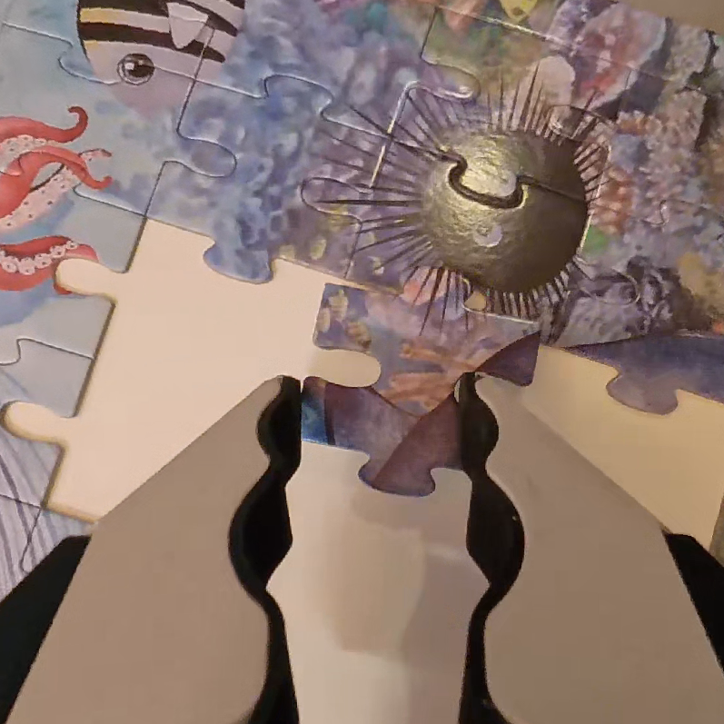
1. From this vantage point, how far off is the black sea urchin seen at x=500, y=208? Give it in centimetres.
17.2 cm
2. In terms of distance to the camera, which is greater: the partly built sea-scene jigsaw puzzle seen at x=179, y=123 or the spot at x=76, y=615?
The partly built sea-scene jigsaw puzzle seen at x=179, y=123
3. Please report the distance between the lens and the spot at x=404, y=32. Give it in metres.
0.183 m
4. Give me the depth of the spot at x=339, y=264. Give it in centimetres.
17.0 cm
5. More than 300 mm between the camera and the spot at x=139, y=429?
No
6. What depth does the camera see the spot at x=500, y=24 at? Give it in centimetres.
18.3 cm
